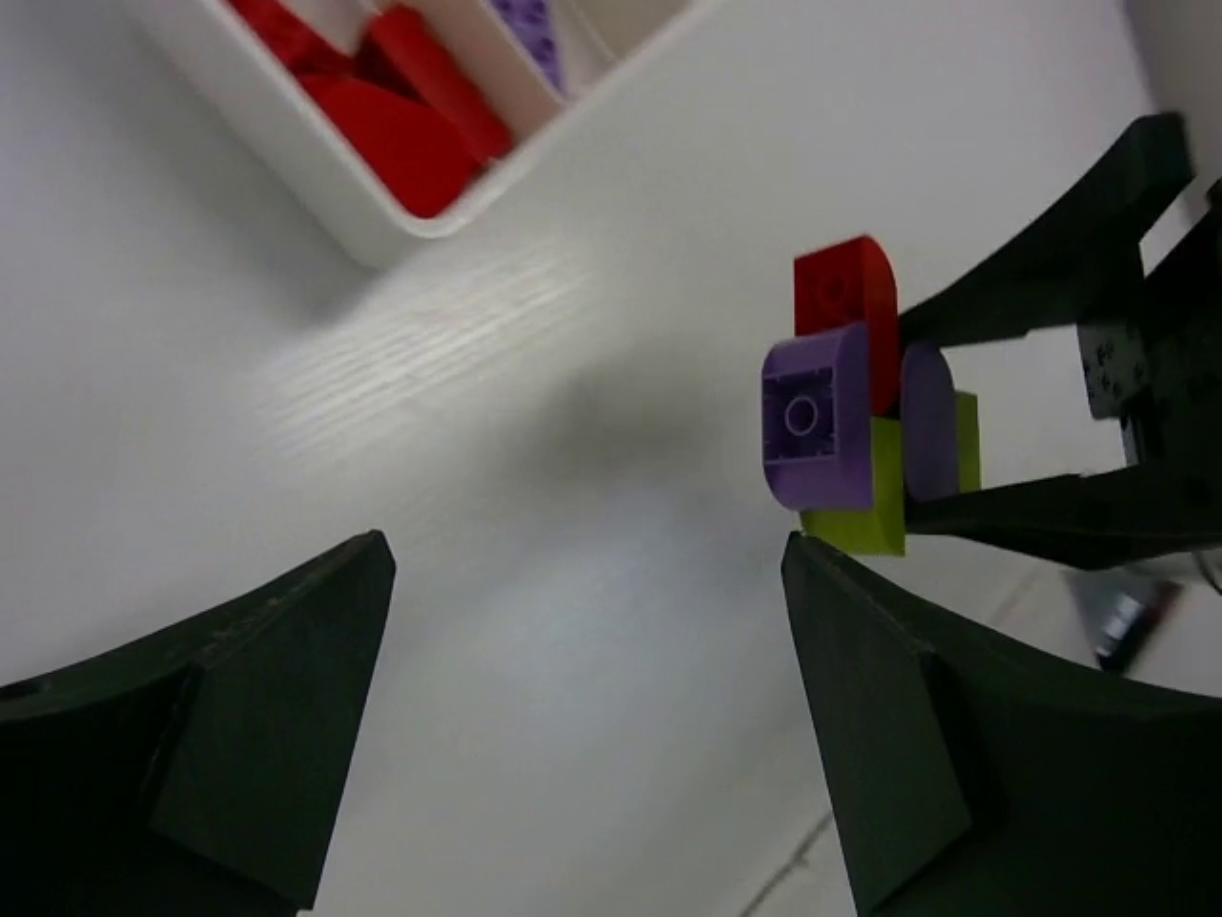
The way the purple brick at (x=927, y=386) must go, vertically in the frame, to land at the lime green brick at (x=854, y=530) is down.
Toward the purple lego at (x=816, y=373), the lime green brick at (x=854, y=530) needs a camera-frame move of 1.6 cm to the left, 5.3 cm up and 0.9 cm back.
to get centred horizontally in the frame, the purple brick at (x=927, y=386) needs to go left.
